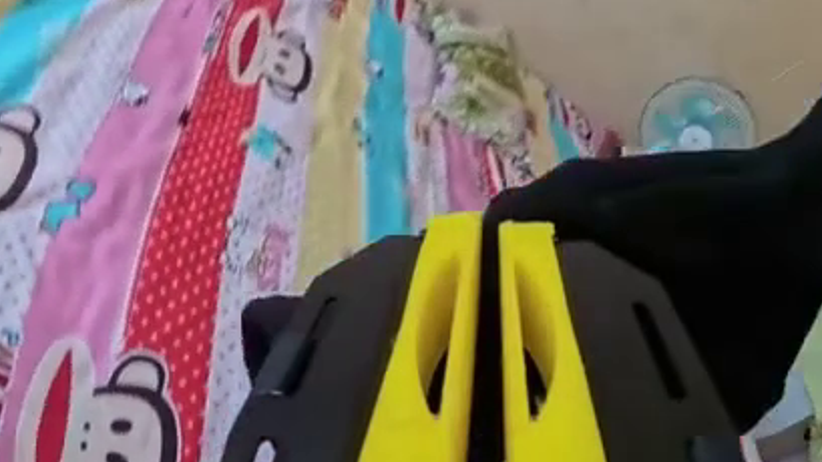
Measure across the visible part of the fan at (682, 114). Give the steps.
Real size ~ 28.6 cm
Edges: (642, 116), (751, 111)
Size in pixels = sqrt((751 - 642)**2 + (116 - 111)**2) = 109 px
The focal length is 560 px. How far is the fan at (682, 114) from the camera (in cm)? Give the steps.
Depth = focal length * real size / size in pixels = 560 * 28.6 / 109 = 146.9 cm
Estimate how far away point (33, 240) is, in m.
0.45
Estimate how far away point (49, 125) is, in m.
0.51
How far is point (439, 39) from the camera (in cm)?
122.7
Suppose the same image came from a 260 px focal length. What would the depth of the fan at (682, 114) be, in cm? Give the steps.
Depth = focal length * real size / size in pixels = 260 * 28.6 / 109 = 68.2 cm
